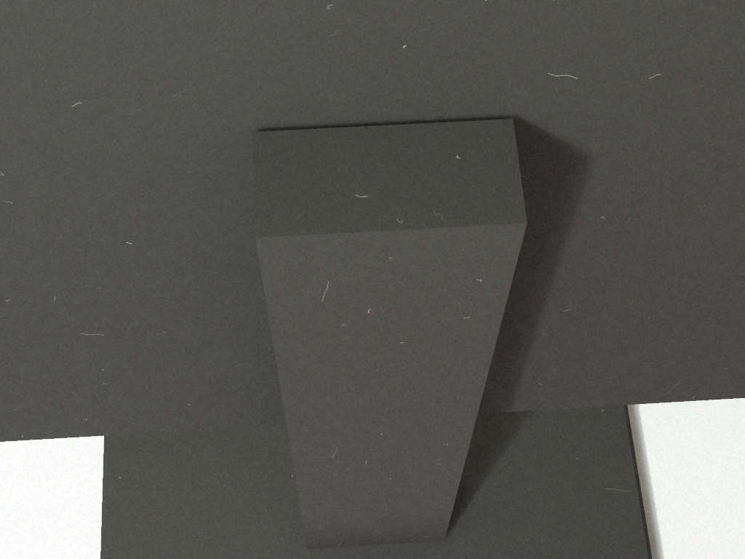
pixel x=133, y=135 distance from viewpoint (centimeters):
26
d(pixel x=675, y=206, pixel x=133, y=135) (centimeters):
13
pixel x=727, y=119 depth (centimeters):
27
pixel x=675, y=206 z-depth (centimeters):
30
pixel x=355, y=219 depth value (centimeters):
25
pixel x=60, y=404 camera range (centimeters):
40
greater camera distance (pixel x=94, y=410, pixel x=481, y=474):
pixel x=481, y=474
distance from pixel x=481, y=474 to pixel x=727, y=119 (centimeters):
26
